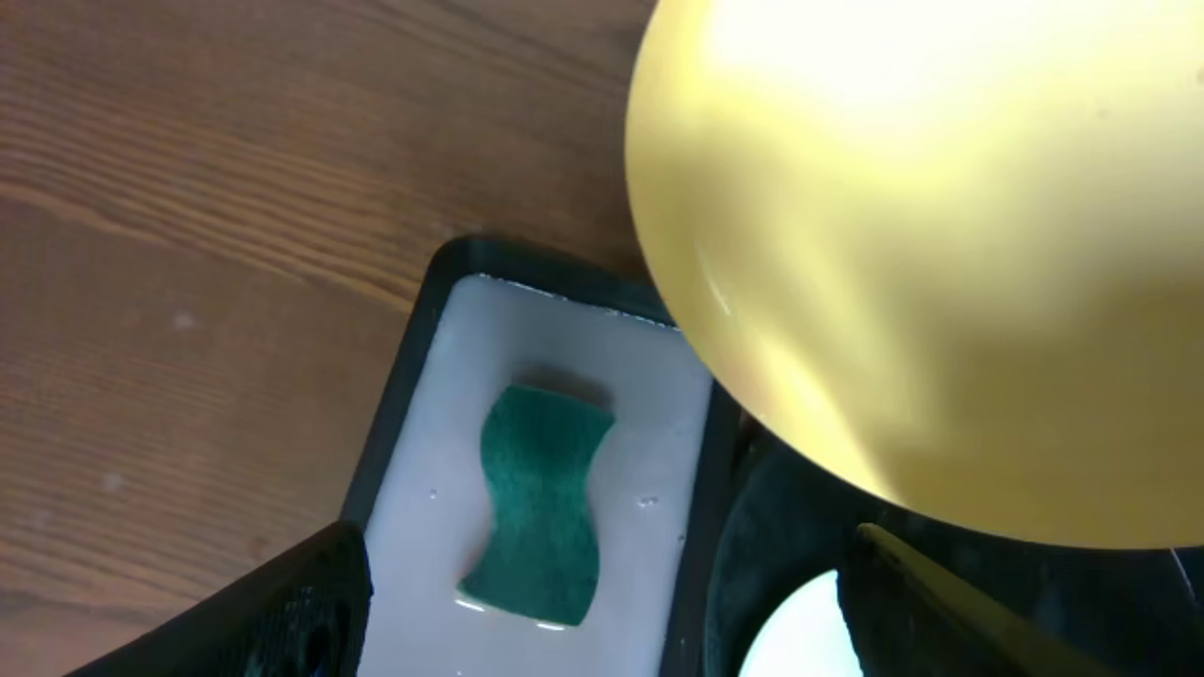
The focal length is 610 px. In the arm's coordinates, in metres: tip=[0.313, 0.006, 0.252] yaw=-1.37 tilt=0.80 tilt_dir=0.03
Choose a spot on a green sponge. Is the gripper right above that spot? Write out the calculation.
Green sponge: pixel (533, 580)
Where the gripper would land: (523, 546)
Gap right in the image ≈ 0.006 m
Gap up in the image ≈ -0.016 m
Image right, in the arm's axes = (cos(yaw), sin(yaw)) = (cos(-1.37), sin(-1.37)) = (0.199, -0.980)
Image up, in the arm's axes = (-sin(yaw), cos(yaw)) = (0.980, 0.199)
Move = gap right · image right + gap up · image up = 0.006 · (0.199, -0.980) + (-0.016) · (0.980, 0.199) = (-0.014, -0.009) m
Target = tip + move = (0.313, 0.006) + (-0.014, -0.009) = (0.299, -0.003) m
Distance to move = √((-0.014)² + (-0.009)²) = 0.017 m
Lined up (within 0.02 m)? 0.017 < 0.02, so yes
